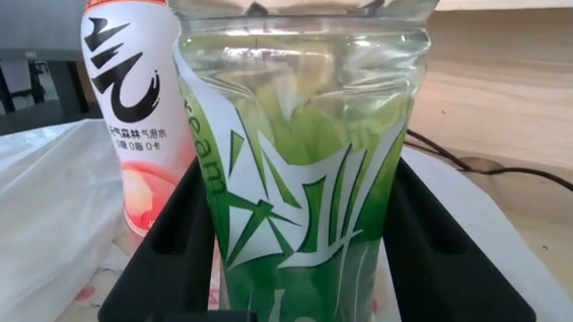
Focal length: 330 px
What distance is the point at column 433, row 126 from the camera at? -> 425mm
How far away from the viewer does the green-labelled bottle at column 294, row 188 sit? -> 79mm
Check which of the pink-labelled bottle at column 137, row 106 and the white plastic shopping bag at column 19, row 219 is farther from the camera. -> The white plastic shopping bag
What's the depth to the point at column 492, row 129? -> 396mm
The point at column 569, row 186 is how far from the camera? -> 303mm
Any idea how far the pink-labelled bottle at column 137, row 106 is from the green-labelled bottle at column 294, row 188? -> 120mm
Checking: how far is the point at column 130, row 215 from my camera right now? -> 195mm
